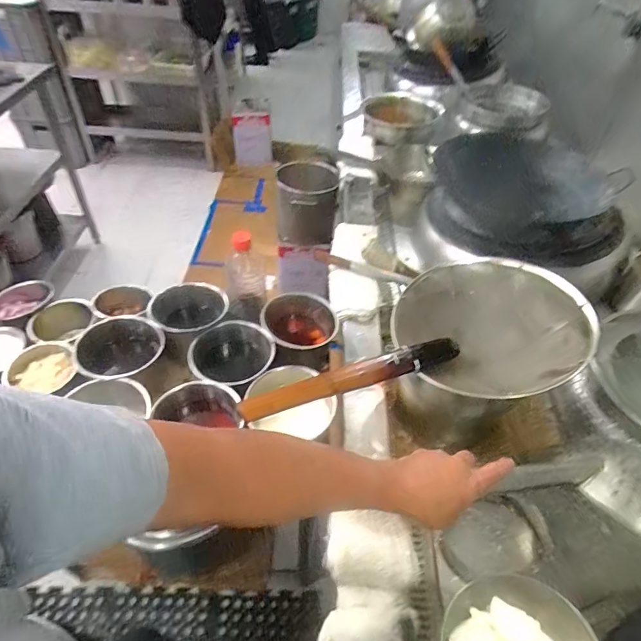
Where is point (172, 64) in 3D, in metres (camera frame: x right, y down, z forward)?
(-0.797, -1.379, 2.407)

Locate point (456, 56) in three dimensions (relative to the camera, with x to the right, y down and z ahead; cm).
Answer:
(53.5, -103.6, 175.7)

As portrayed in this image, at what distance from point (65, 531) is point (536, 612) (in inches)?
18.35

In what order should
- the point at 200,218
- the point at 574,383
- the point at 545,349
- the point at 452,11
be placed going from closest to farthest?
the point at 545,349 → the point at 574,383 → the point at 452,11 → the point at 200,218

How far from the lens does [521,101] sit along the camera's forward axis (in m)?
1.565

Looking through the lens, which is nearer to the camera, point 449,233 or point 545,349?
point 545,349

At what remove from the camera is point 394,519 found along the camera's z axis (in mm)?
660

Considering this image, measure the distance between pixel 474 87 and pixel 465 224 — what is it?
0.970m

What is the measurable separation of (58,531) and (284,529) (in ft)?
3.406

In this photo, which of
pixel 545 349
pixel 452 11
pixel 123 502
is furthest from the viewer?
pixel 452 11

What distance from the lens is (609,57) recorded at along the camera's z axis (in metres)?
1.331

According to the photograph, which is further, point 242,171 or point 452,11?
point 242,171

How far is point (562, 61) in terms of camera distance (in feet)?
5.211

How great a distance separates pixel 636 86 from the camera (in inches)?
52.71

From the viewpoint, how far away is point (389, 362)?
65.0 cm

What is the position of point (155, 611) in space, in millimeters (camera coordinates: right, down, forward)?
(-439, 773, 1179)

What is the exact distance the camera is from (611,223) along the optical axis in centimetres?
103.1

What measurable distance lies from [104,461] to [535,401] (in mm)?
803

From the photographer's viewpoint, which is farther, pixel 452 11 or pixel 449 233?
pixel 452 11

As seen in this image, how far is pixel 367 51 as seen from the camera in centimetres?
208.6

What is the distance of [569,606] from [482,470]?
0.151 meters

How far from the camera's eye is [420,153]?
136.3cm

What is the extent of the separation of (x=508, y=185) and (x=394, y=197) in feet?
1.127
